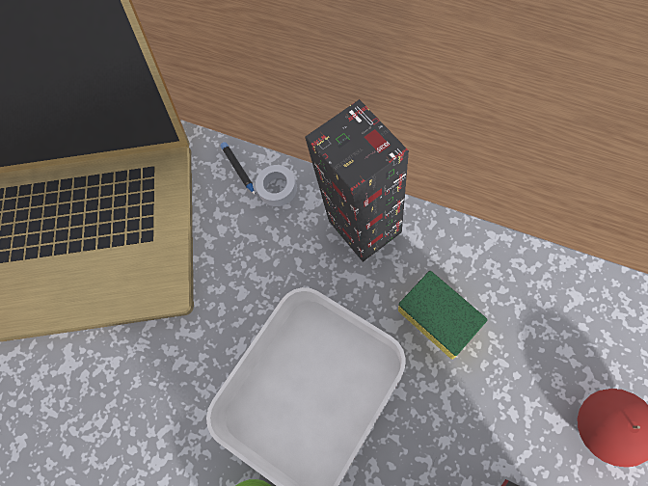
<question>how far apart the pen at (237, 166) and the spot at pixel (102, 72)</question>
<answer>Approx. 19.3 cm.</answer>
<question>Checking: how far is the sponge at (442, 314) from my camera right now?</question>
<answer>Approx. 54.4 cm.</answer>
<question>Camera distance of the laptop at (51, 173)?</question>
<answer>Approx. 70.3 cm.</answer>
